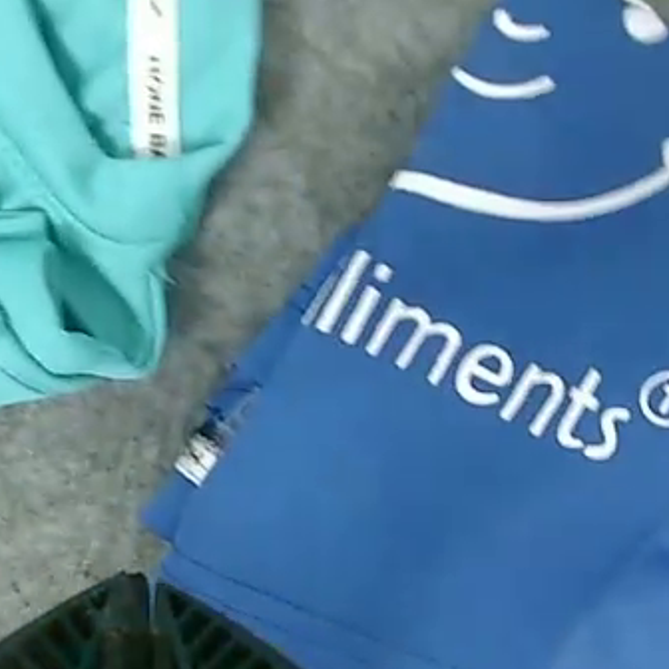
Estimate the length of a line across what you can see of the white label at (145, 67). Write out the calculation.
True size ≈ 1.0 cm
Endpoints: (128, 68), (177, 67)
Size in pixels = √((177 − 128)² + (68 − 67)²) = 49 px
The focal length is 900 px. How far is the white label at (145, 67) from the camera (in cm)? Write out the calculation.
Distance = focal length × true size / size in pixels = 900 × 1.0 / 49 = 18.4 cm
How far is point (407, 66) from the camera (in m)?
0.211
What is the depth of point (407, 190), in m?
0.190
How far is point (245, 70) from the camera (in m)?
0.195
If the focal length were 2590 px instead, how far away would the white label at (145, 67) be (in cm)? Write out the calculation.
Distance = focal length × true size / size in pixels = 2590 × 1.0 / 49 = 52.9 cm
